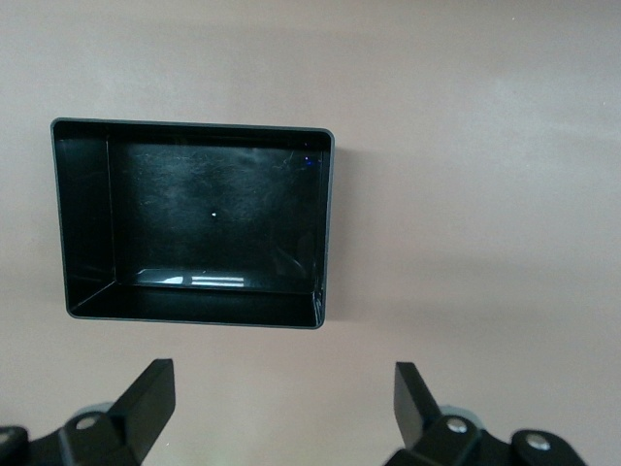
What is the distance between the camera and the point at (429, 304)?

That's 568 millimetres.

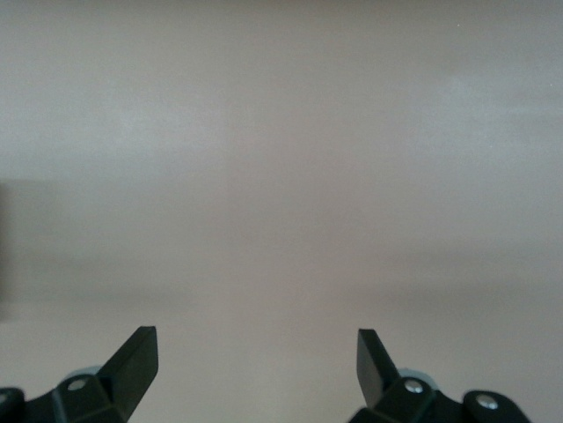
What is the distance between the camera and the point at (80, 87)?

That's 559 millimetres.

